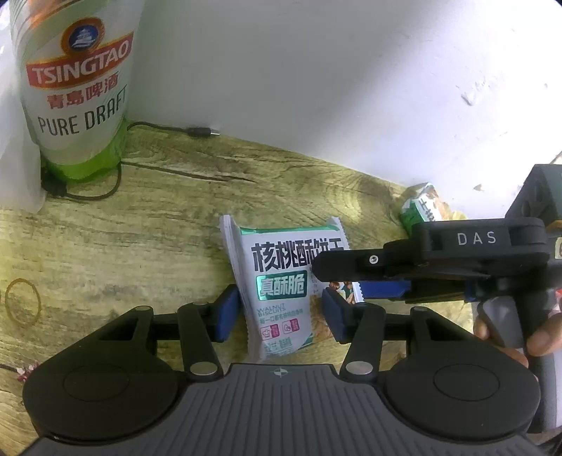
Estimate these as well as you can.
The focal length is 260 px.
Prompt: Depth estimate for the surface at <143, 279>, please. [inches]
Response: approximately 5.7 inches

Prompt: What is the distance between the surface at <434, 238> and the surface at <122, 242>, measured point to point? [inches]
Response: approximately 6.7 inches

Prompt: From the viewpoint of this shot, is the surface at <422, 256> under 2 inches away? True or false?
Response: false

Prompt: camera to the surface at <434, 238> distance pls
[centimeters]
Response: approximately 9.9 centimeters

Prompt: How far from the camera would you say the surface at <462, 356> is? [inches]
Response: approximately 2.2 inches

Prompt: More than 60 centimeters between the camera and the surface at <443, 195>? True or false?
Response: false

